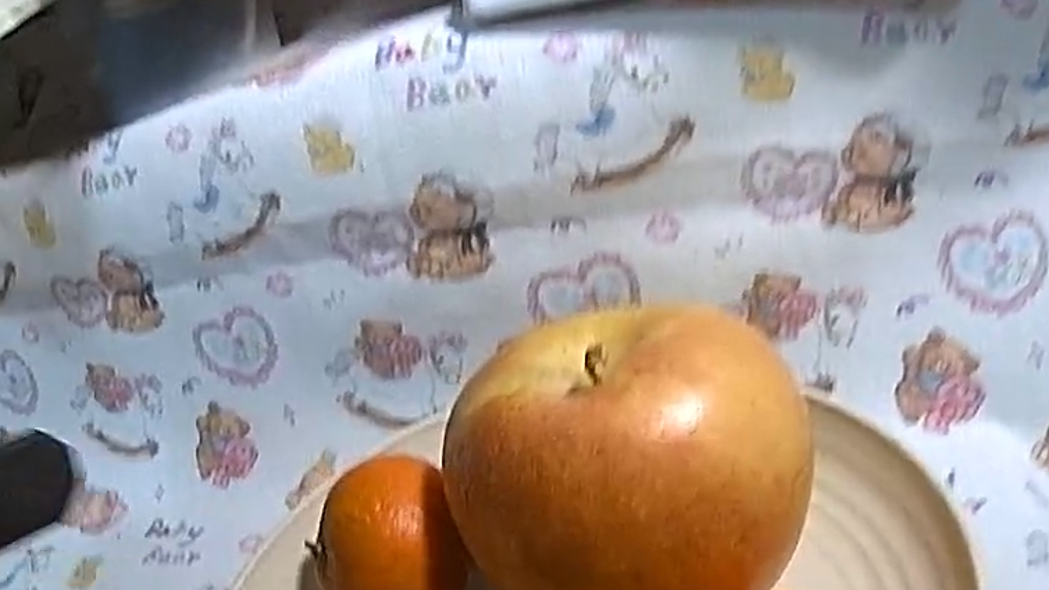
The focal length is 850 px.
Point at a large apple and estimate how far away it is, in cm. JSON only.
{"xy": [623, 457], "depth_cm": 16.5}
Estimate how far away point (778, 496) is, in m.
0.176
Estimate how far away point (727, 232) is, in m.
0.255
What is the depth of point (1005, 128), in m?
0.223
